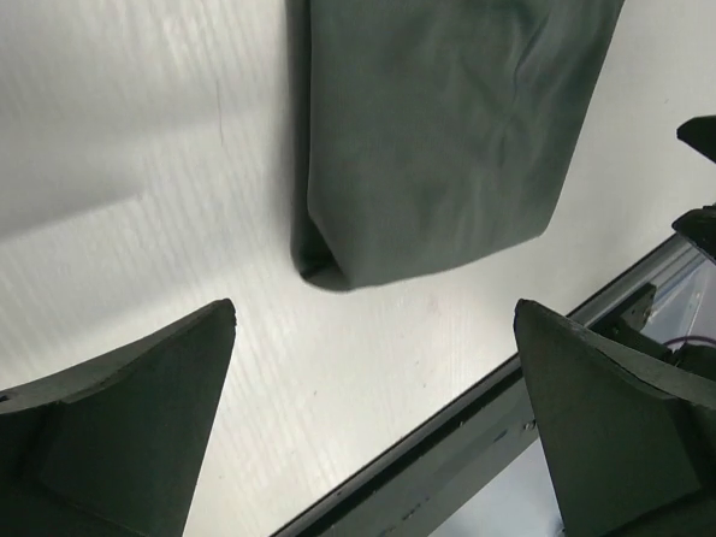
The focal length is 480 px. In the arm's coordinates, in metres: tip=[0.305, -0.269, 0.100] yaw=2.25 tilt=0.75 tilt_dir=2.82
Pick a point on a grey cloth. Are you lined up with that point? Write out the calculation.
Grey cloth: at (454, 70)
Where the gripper would land, going straight down: (245, 219)
Error right in the picture ≈ 0.107 m
Error up in the picture ≈ 0.055 m
Picture right, in the arm's axes = (cos(yaw), sin(yaw)) = (cos(2.25), sin(2.25)) = (-0.628, 0.778)
Picture up, in the arm's axes = (-sin(yaw), cos(yaw)) = (-0.778, -0.628)
Move = error right × picture right + error up × picture up = 0.107 × (-0.628, 0.778) + 0.055 × (-0.778, -0.628) = (-0.110, 0.049) m
Target = tip + move = (0.305, -0.269) + (-0.110, 0.049) = (0.195, -0.220) m
Distance to move = √((-0.110)² + 0.049²) = 0.120 m
Lined up (within 0.02 m)? 0.120 ≥ 0.02, so no
